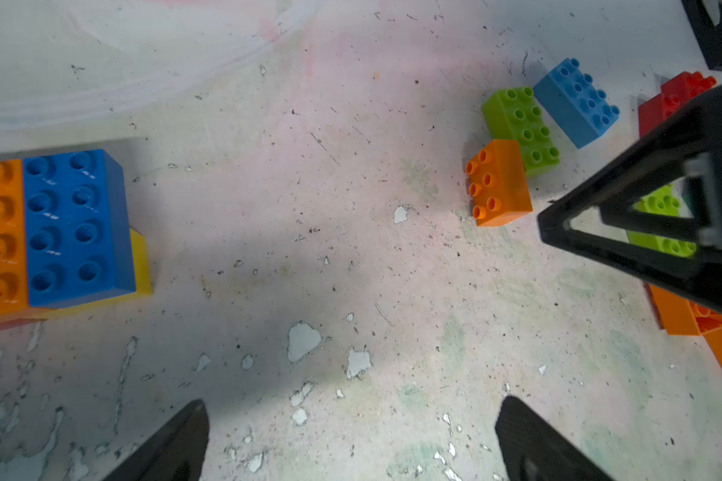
Determine the left-right offset of the orange lego brick @ <498, 189> from the fingertips. (in inches) Count right as positive. 3.6
If the gripper moves 8.8 inches in the direction it points, is it still short of the orange lego brick @ <498, 189>, or not? Reply YES or NO. NO
In the wrist cam, what up/down offset separates the end effector's pointing axis from the orange lego brick @ <498, 189>? (in inches) Count down as positive. -0.9
